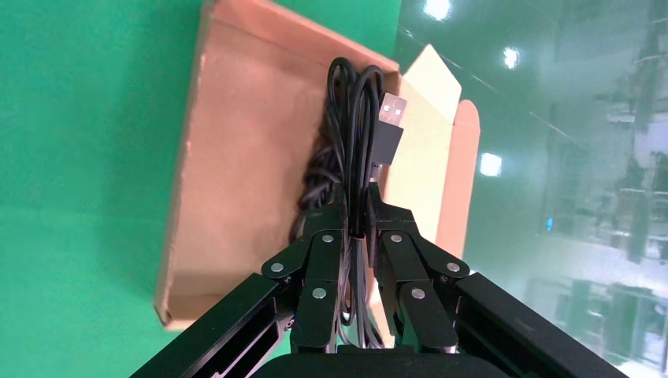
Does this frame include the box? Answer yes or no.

Yes

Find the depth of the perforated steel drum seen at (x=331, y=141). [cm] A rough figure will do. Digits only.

Not in this picture

